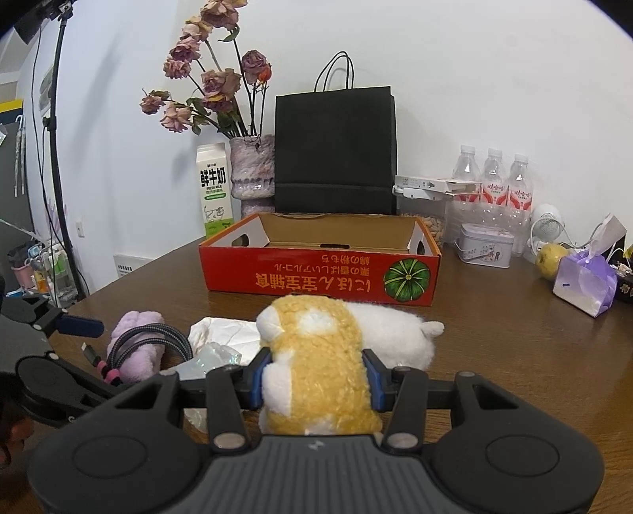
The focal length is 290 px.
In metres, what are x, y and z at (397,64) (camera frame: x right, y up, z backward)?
(0.177, 0.492, -0.502)

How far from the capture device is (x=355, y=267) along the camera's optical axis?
35.8 centimetres

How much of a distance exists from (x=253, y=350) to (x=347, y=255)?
164 mm

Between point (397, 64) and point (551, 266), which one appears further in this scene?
point (397, 64)

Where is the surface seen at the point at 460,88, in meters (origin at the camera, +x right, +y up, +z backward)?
(0.309, 0.426, -0.476)

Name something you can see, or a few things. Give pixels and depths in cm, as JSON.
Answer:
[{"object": "open red cardboard box", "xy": [317, 277], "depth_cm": 37.5}]

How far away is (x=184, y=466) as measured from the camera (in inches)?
1.75

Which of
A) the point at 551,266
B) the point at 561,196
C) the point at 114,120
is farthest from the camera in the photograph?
the point at 114,120

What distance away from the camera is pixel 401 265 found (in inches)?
13.61

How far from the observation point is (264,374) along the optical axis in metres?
0.11

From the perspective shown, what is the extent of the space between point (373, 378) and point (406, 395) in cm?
2.9

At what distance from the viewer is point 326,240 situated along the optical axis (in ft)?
1.93

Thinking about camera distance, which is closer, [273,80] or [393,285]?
[393,285]

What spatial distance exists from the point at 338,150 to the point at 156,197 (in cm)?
72.6

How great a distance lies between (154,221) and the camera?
3.140 feet

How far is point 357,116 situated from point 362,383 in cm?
52.7

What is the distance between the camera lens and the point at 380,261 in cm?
34.9

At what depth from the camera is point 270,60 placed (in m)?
0.59
